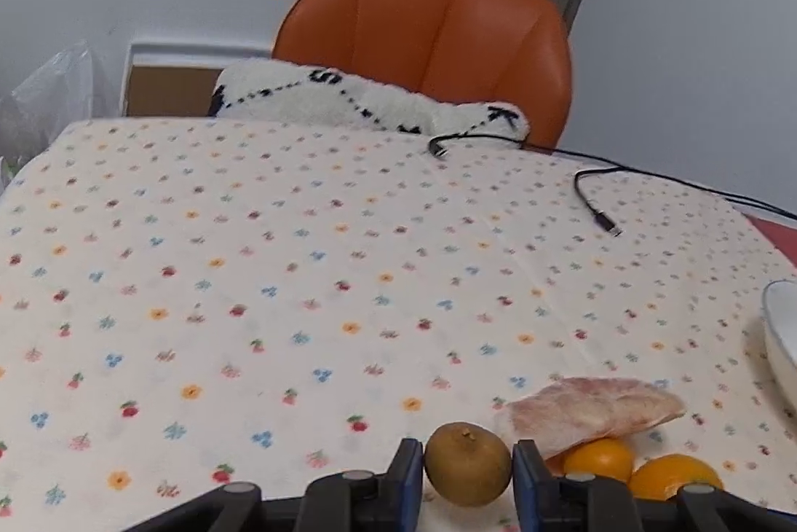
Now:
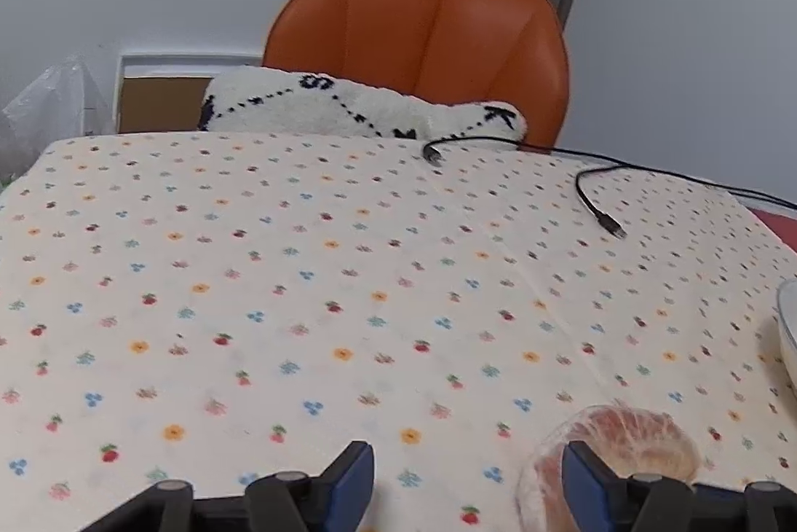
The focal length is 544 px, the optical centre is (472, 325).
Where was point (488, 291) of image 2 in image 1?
[487, 278]
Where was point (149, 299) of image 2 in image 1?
[168, 270]
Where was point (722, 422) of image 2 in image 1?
[706, 409]
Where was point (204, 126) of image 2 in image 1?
[214, 115]
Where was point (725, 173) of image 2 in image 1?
[721, 177]
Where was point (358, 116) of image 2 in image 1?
[365, 111]
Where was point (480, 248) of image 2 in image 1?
[481, 239]
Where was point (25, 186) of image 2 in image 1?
[45, 163]
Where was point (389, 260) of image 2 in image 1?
[395, 245]
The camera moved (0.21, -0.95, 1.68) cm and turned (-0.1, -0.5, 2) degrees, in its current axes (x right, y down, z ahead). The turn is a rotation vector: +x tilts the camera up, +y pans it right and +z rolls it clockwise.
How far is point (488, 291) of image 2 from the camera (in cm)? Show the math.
Same point in image 1: (487, 278)
Lens distortion: small
With the camera's turn undone = (487, 278) rotated by (0.1, 0.5, -2) degrees = (490, 276)
Disparity in y = 276 - 291 = -15 px
Pixels from centre = 276 - 325 = -49 px
Depth = (focal length × move down - pixels from centre × move ahead) / disparity = (544 × (-0.95) - (-49) × 1.68) / (-15) = (-516.8 - (-82.32)) / (-15) = -434.48 / (-15) = 29.0 cm
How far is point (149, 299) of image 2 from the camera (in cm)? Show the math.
Same point in image 1: (168, 270)
Lens distortion: too large to triangulate
Depth by eye ≈ 21.8 cm
